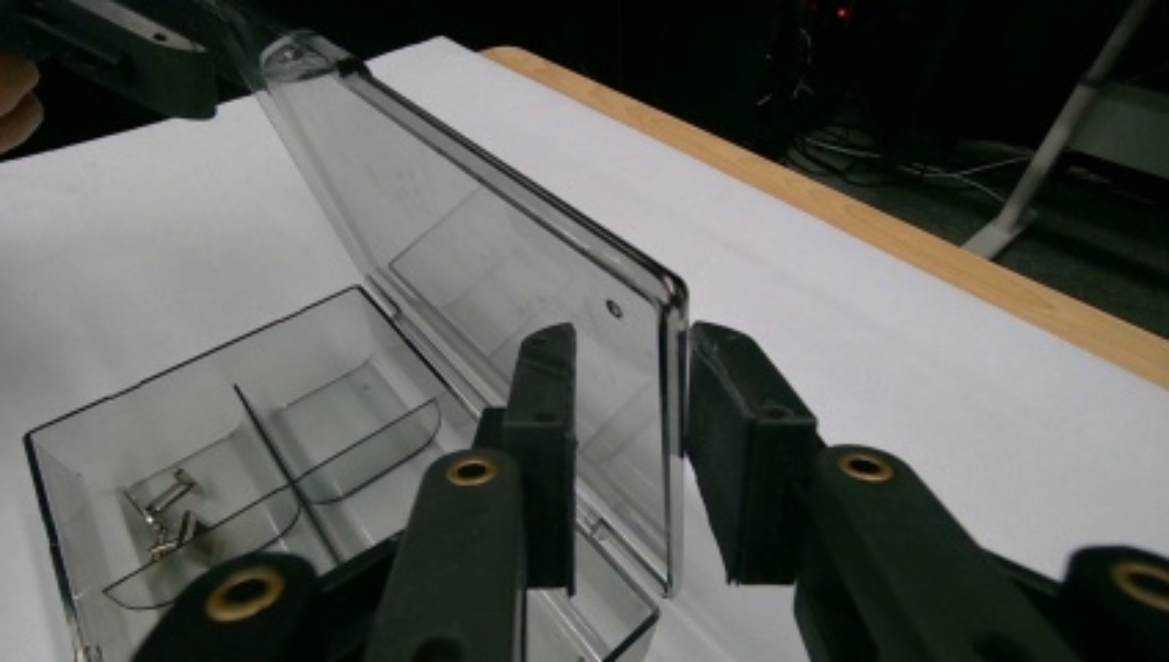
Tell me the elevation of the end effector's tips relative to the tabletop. 13.0 cm
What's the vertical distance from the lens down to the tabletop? 21.4 cm
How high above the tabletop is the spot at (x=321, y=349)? 2.3 cm
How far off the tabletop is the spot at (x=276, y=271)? 0.0 cm
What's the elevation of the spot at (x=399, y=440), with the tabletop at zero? 1.6 cm
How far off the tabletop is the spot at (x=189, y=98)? 14.0 cm
